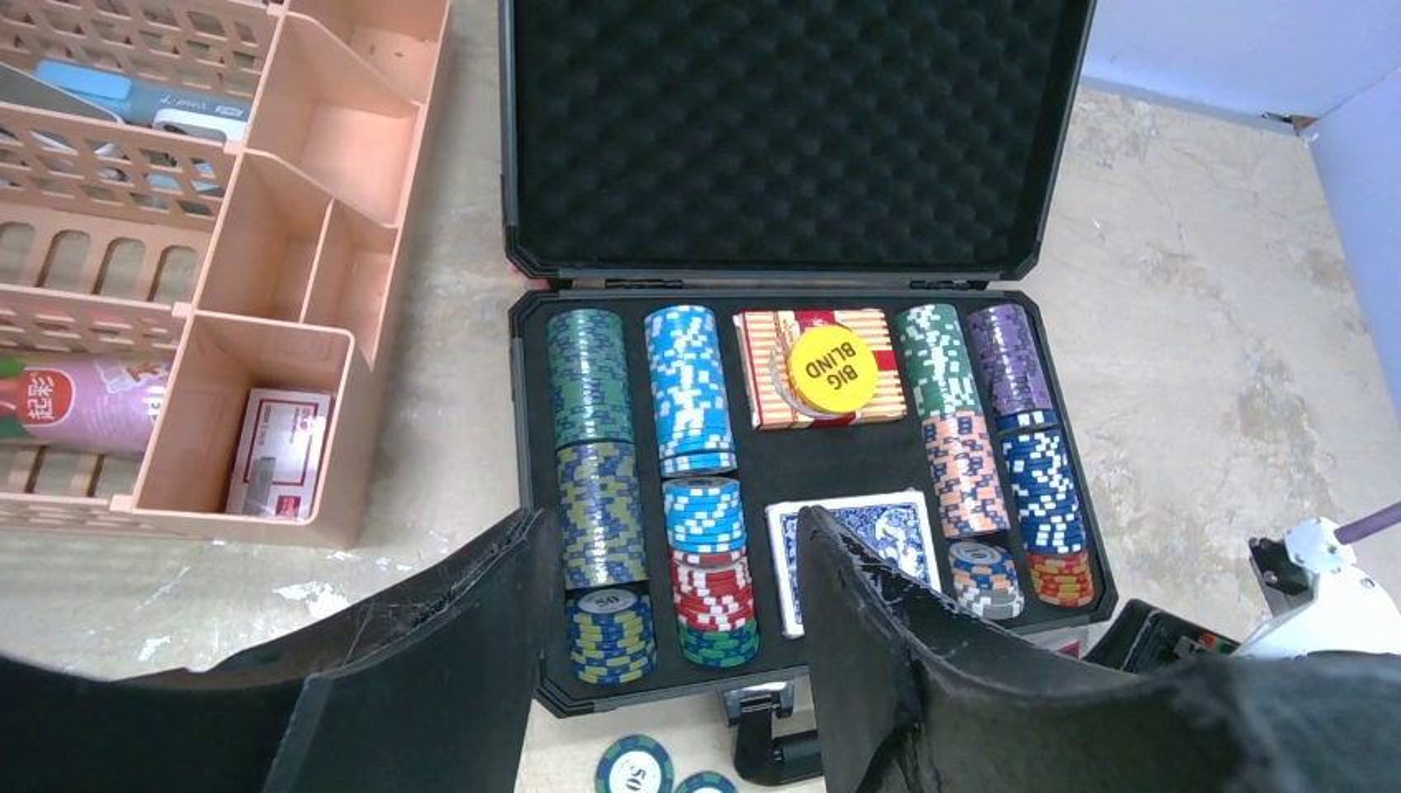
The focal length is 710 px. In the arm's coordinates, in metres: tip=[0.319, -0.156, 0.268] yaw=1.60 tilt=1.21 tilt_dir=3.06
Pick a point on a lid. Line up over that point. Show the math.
Lid: pixel (765, 139)
Going straight down, the gripper lands at: (576, 603)
Offset right in the image ≈ 0.084 m
Offset up in the image ≈ 0.250 m
Image right, in the arm's axes = (cos(yaw), sin(yaw)) = (cos(1.60), sin(1.60)) = (-0.029, 1.000)
Image up, in the arm's axes = (-sin(yaw), cos(yaw)) = (-1.000, -0.029)
Move = offset right * image right + offset up * image up = 0.084 * (-0.029, 1.000) + 0.250 * (-1.000, -0.029) = (-0.252, 0.077) m
New position = tip + move = (0.319, -0.156) + (-0.252, 0.077) = (0.067, -0.079) m
Length of the move = sqrt((-0.252)^2 + 0.077^2) = 0.264 m
Lined up before moving (within 0.02 m)? 0.264 >= 0.02, so no
